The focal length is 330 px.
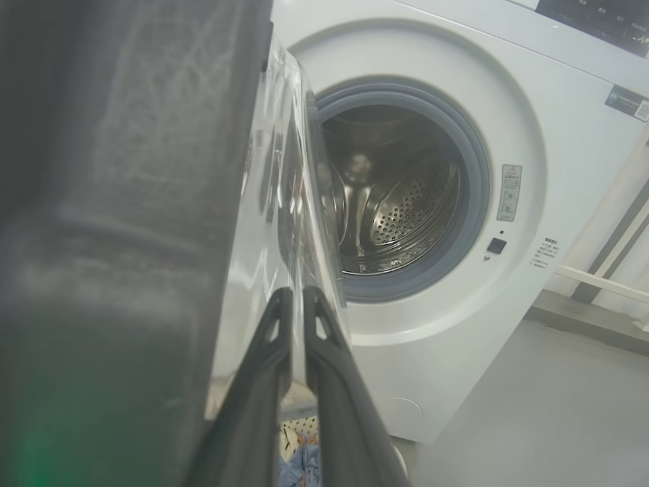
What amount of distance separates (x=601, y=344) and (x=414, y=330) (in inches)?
54.00

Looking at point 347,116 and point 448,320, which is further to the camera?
point 448,320

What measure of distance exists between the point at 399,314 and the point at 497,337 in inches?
6.54

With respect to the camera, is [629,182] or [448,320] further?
[629,182]

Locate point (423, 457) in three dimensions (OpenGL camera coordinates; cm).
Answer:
(20.9, -45.1, -68.7)

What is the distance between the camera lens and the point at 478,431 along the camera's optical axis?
798 millimetres

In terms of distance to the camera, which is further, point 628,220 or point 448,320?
point 628,220

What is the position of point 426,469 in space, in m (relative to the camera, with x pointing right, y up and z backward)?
(0.209, -0.460, -0.661)

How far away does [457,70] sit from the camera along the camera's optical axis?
0.44 m

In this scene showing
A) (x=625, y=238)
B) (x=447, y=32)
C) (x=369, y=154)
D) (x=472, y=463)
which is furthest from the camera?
(x=625, y=238)

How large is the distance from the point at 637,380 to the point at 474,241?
1310mm

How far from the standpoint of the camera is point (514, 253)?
1.722 feet

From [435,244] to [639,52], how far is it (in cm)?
33.5

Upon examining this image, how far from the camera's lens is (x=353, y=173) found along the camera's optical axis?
514 millimetres

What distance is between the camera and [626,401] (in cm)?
110.3

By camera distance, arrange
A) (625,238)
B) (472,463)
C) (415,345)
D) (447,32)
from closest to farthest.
(447,32)
(415,345)
(472,463)
(625,238)

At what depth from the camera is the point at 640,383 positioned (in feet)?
4.04

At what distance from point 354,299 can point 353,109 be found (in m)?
0.30

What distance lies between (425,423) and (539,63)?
628 mm

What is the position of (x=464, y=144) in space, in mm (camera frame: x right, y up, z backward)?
(190, 135, -470)

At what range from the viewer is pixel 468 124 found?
46.1 centimetres

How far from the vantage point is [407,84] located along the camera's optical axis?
448 mm

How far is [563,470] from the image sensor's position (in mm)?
762
